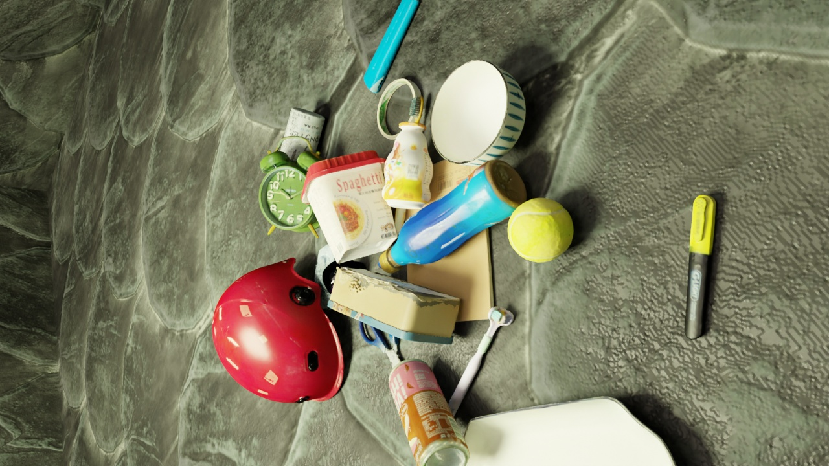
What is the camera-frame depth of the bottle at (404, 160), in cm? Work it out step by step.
Edge pixels: (410, 122), (406, 209)
Physical span across the view ≈ 11.2 cm
Span in pixels = sqrt((410 - 406)^2 + (209 - 122)^2) = 87 px
Focal length ≈ 590 px
Distance = focal length * physical span / span in pixels = 590 * 11.2 / 87 = 76.0 cm
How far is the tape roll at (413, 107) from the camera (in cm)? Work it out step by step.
Edge pixels: (394, 80), (394, 139)
Physical span across the view ≈ 8.5 cm
Span in pixels = 139 - 80 = 59 px
Distance = focal length * physical span / span in pixels = 590 * 8.5 / 59 = 85.0 cm
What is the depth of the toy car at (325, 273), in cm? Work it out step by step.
Edge pixels: (330, 247), (321, 302)
Physical span across the view ≈ 8.7 cm
Span in pixels = sqrt((330 - 321)^2 + (302 - 247)^2) = 56 px
Distance = focal length * physical span / span in pixels = 590 * 8.7 / 56 = 91.7 cm
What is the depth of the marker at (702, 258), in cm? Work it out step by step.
Edge pixels: (704, 194), (695, 338)
Physical span across the view ≈ 12.3 cm
Span in pixels = sqrt((704 - 695)^2 + (338 - 194)^2) = 144 px
Distance = focal length * physical span / span in pixels = 590 * 12.3 / 144 = 50.4 cm
